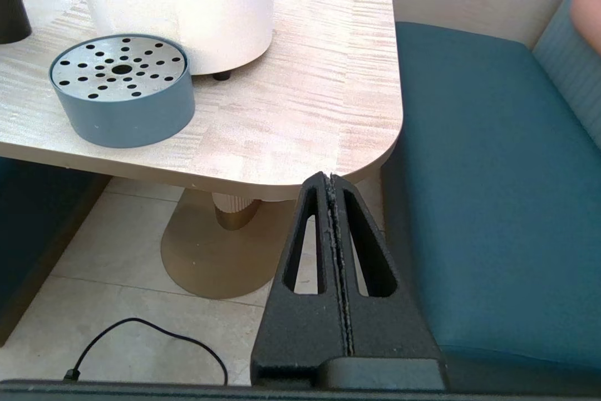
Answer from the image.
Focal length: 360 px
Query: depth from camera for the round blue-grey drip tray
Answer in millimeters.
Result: 315 mm
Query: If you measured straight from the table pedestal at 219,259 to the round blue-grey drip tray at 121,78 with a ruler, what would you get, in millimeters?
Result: 836 mm
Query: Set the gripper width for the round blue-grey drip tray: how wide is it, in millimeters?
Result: 111 mm
